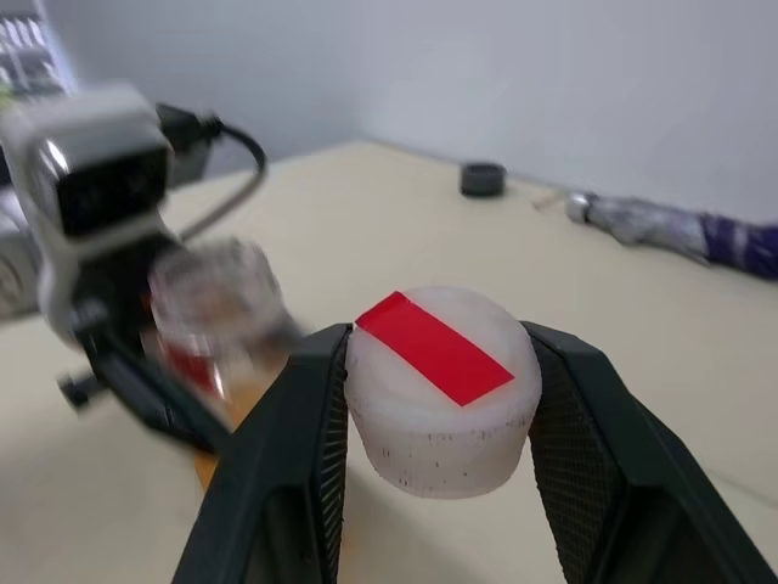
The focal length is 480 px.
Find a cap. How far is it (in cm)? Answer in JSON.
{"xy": [441, 386], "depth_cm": 8.0}
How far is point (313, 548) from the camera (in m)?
0.062
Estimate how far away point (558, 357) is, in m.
0.079
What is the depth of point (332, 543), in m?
0.067
